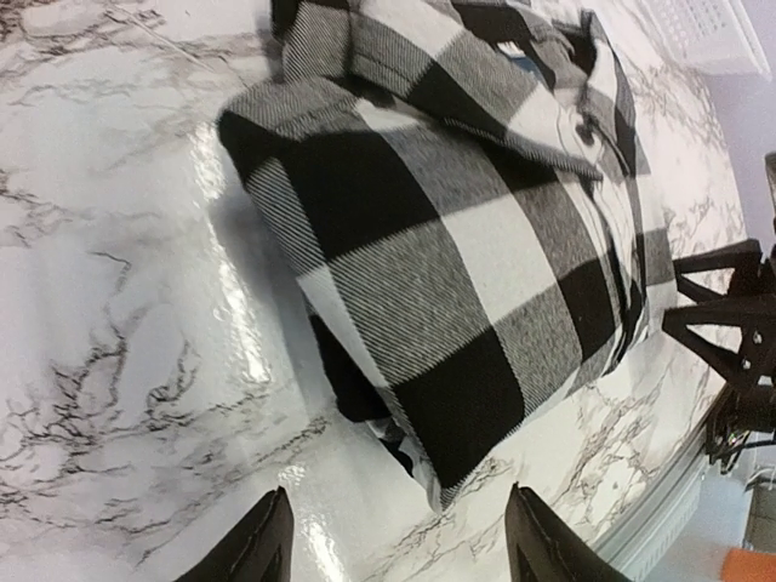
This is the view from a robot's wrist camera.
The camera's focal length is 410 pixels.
[INFO] the cloth located at [467, 224] target offset from the gripper tips: Right: 21 mm, up: 57 mm, forward: 57 mm.
[INFO] the dark button located at [583, 130] left/right of gripper: Right.
[INFO] up-down alignment to the dark button located at [583, 130], tool frame: Up: 89 mm.
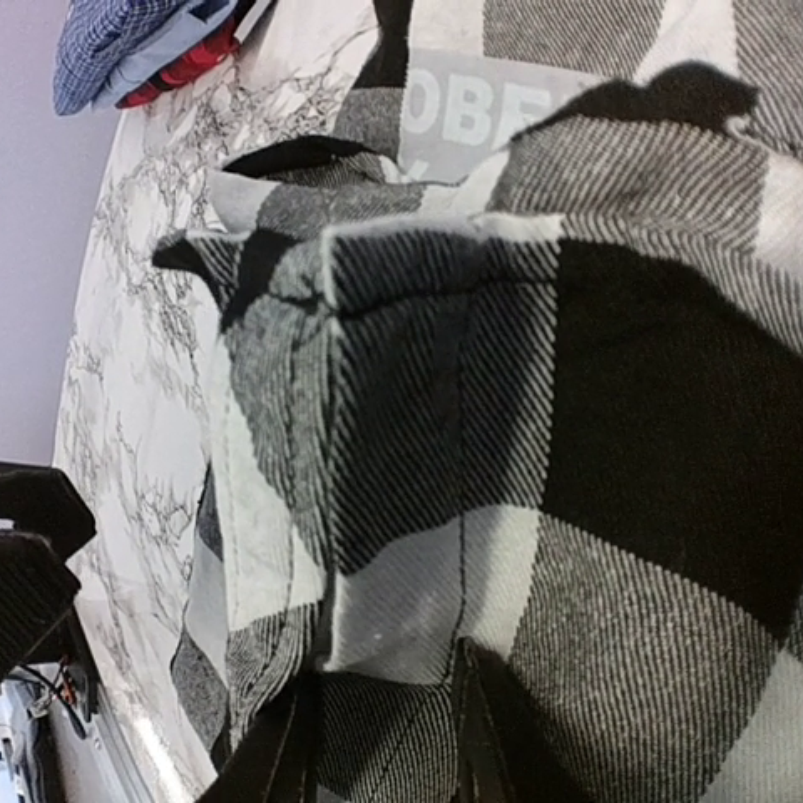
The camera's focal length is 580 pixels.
[INFO] the cloth located at [183, 34] target offset from the gripper tips: Left: 96 mm, up: 146 mm, forward: 232 mm.
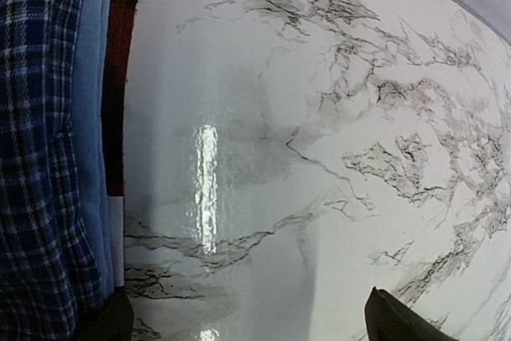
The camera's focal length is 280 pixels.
[INFO] the cloth located at [35, 276] target offset from the gripper tips: Left: 52 mm, up: 40 mm, back: 26 mm.
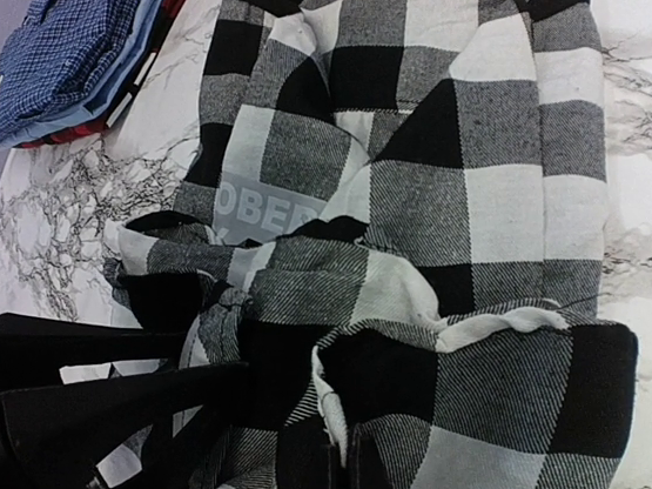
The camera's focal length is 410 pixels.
[INFO] the cloth located at [341, 100] target offset from the gripper tips: Right: 7 mm, up: 73 mm, forward: 148 mm.
